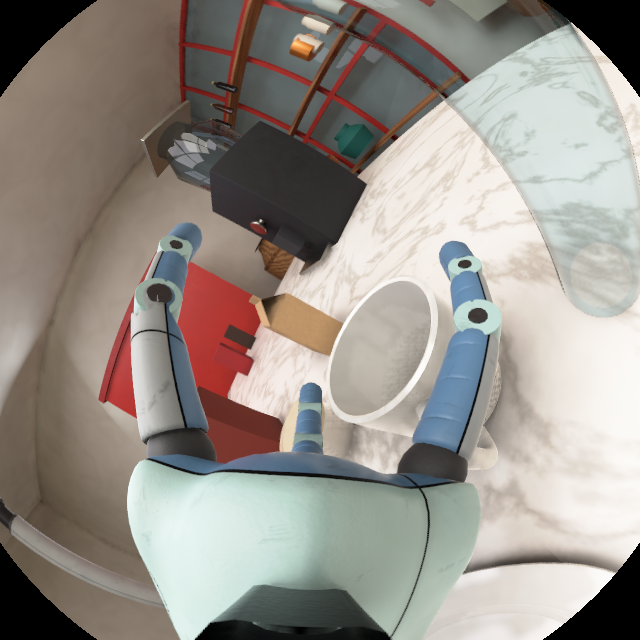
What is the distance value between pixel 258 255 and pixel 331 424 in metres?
2.388

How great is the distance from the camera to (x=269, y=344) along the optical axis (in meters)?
0.906

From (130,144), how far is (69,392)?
2867 millimetres

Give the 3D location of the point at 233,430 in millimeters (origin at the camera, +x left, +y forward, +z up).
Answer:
(127, 304, -163)

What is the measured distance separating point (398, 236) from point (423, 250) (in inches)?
3.85

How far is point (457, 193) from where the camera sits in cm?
26.7

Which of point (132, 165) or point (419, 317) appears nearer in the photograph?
point (419, 317)

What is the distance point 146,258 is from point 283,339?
7.158 ft

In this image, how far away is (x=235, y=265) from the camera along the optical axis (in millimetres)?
2293

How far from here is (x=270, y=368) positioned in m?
0.717

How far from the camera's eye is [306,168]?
68.6cm

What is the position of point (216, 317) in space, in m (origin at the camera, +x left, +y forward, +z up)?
(0.725, 1.538, 0.018)

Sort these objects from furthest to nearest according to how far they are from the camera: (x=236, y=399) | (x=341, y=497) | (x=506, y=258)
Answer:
1. (x=236, y=399)
2. (x=506, y=258)
3. (x=341, y=497)

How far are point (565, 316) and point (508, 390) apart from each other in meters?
0.068

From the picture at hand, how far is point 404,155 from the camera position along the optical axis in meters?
0.559

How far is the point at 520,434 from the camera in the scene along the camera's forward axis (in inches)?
3.85

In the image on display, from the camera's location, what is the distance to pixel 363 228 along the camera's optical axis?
565mm

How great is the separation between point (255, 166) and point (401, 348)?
72.6 cm

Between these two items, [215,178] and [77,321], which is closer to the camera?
[215,178]

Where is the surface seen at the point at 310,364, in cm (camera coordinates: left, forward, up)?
(1.9, 45.4, -8.7)

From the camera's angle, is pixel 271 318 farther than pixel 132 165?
No

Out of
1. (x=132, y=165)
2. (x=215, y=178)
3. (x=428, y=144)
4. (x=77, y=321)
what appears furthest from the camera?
(x=132, y=165)

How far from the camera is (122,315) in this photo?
71.88 inches
